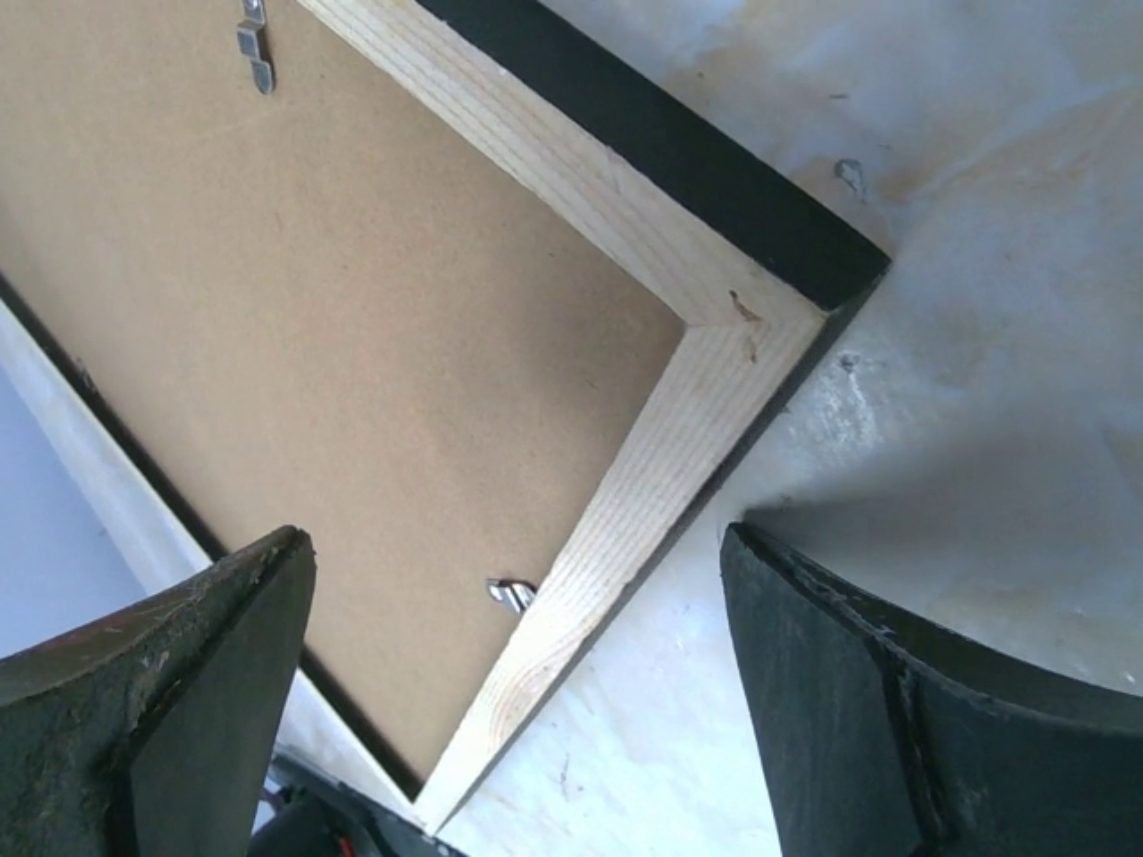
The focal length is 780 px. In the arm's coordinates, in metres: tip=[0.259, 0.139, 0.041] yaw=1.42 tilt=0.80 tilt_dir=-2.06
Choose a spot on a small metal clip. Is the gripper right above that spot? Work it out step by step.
Small metal clip: pixel (261, 45)
Spot straight below the gripper: (594, 486)
Gap right in the picture ≈ -0.102 m
Gap up in the picture ≈ 0.072 m
Picture right, in the arm's axes = (cos(yaw), sin(yaw)) = (cos(1.42), sin(1.42)) = (0.150, 0.989)
Picture up, in the arm's axes = (-sin(yaw), cos(yaw)) = (-0.989, 0.150)
Move = gap right × picture right + gap up × picture up = -0.102 × (0.150, 0.989) + 0.072 × (-0.989, 0.150) = (-0.087, -0.090) m
Goal = tip + move = (0.259, 0.139) + (-0.087, -0.090) = (0.172, 0.049) m
Length of the move = √((-0.087)² + (-0.090)²) = 0.125 m
Lined up (within 0.02 m)? 0.125 ≥ 0.02, so no
